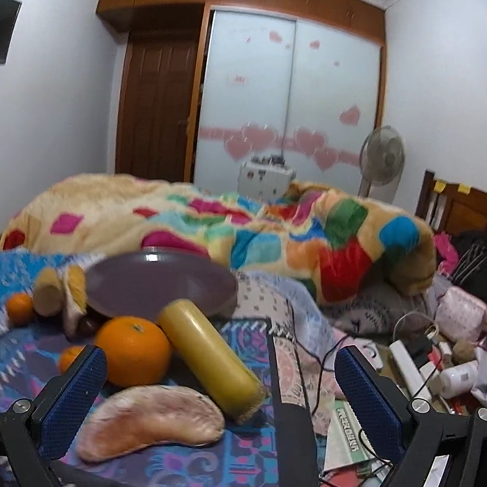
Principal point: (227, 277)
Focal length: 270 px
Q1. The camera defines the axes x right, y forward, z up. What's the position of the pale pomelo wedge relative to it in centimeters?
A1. (-4.5, 15.5, -9.7)

